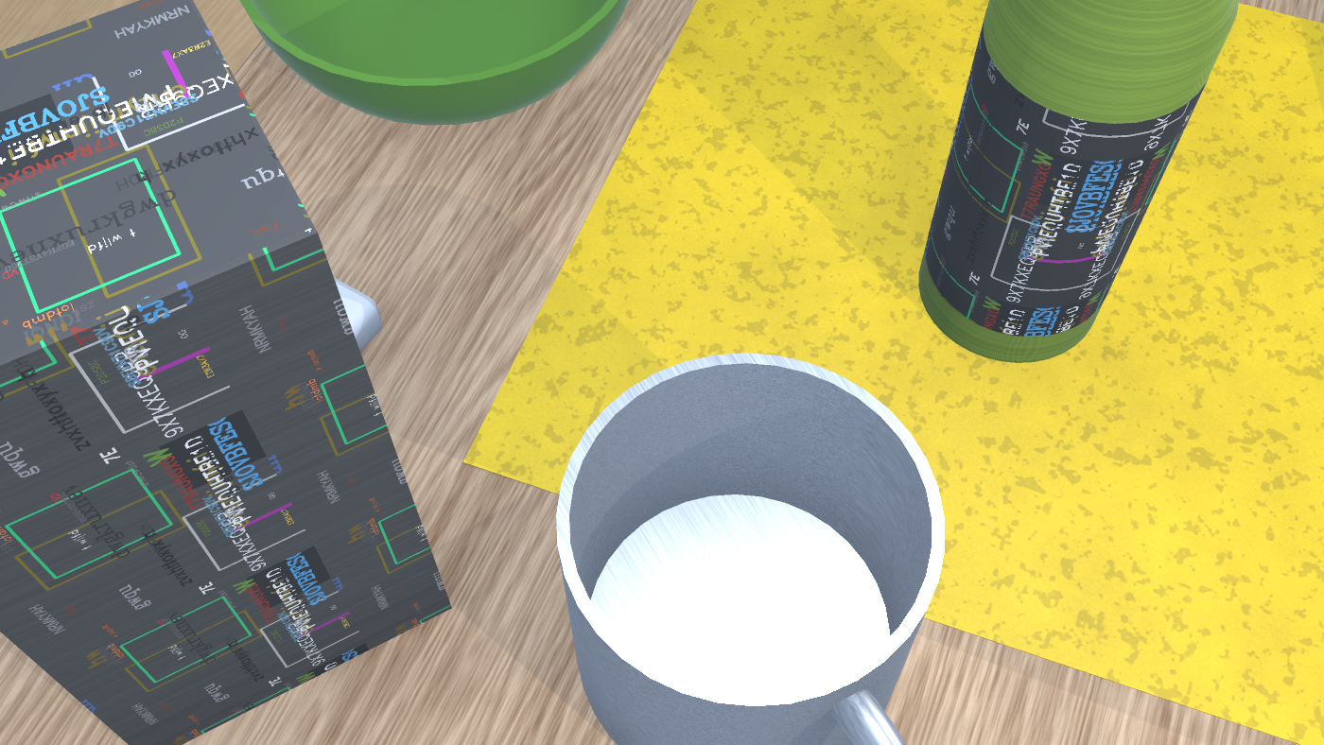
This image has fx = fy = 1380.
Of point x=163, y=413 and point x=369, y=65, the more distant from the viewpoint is point x=369, y=65.
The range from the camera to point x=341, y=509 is 32 cm.
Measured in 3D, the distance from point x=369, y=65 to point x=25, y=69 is 24 cm.
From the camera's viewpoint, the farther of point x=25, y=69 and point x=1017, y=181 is point x=1017, y=181.
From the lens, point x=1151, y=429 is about 42 cm away.
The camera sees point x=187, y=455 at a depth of 27 cm.
